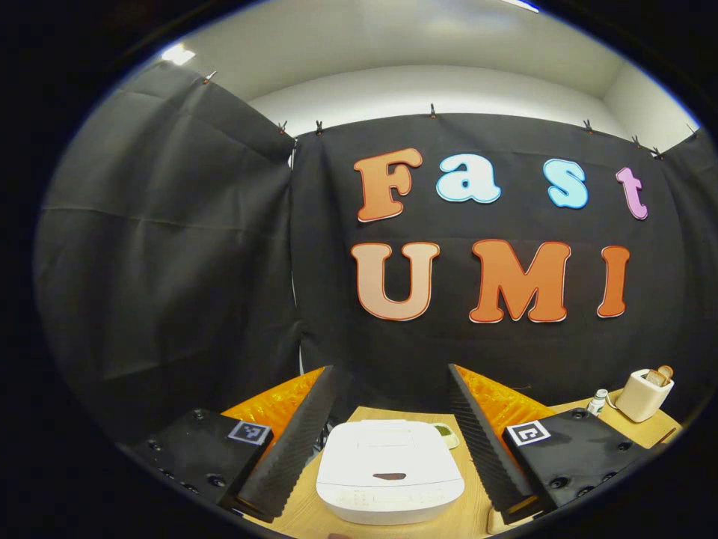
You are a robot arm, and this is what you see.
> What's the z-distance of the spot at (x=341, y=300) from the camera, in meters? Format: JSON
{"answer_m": 1.002}
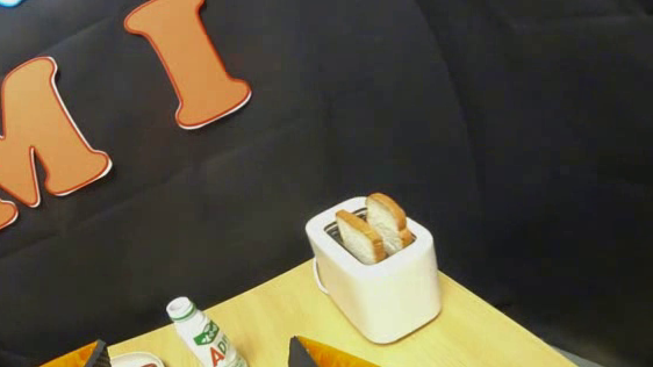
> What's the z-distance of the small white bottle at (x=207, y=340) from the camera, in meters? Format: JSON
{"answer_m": 0.498}
